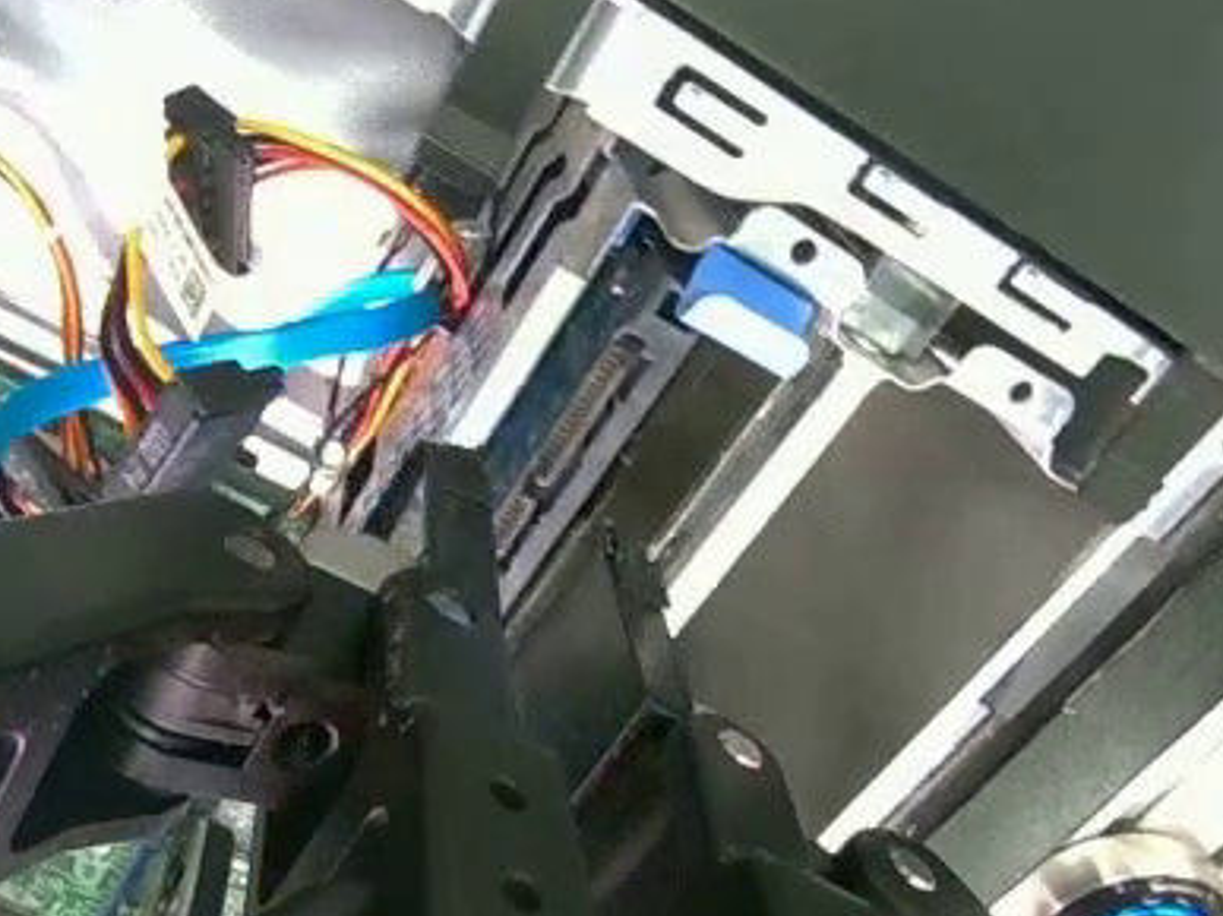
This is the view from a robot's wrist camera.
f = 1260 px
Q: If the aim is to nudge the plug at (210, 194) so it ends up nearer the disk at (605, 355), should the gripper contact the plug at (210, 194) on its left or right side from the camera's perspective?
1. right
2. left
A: 2
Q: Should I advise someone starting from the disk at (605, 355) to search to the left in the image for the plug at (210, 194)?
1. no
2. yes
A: 2
